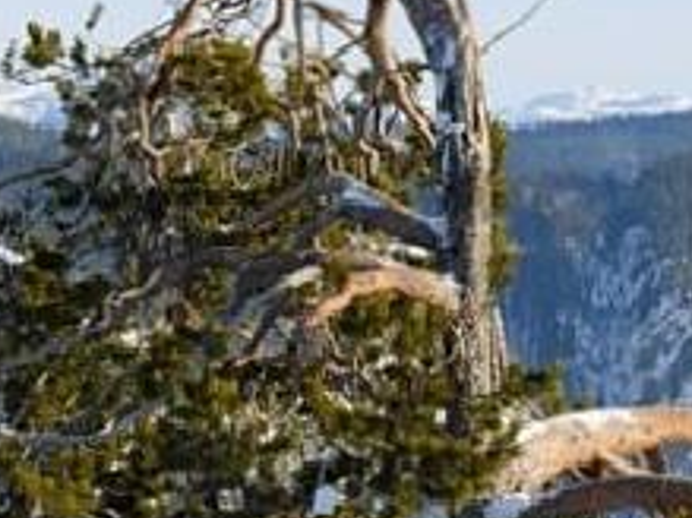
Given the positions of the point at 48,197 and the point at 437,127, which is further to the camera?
the point at 48,197

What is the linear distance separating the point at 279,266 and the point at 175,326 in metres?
0.89

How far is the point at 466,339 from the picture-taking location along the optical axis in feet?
56.7

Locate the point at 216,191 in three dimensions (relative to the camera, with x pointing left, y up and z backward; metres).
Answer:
(0.74, 0.39, -19.80)

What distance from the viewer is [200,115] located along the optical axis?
19.8 m

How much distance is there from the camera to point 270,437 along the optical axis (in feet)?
58.6

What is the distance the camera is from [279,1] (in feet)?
61.7

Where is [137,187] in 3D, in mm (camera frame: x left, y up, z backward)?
(1192, 408, -19732)

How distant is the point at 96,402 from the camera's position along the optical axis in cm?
1796

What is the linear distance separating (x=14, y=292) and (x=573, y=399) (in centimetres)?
334

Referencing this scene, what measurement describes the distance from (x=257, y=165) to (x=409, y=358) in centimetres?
241

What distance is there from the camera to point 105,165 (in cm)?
1951

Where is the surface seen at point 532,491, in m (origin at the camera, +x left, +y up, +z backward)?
(-0.93, -1.16, -17.06)

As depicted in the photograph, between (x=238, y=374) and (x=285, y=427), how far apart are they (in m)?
0.60

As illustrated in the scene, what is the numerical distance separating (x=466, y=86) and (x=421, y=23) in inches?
16.0

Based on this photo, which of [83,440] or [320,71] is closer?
[83,440]

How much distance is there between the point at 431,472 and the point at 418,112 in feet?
10.2

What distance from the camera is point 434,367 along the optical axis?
17782 millimetres

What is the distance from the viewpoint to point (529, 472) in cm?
1681

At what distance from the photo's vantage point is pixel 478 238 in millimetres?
17242
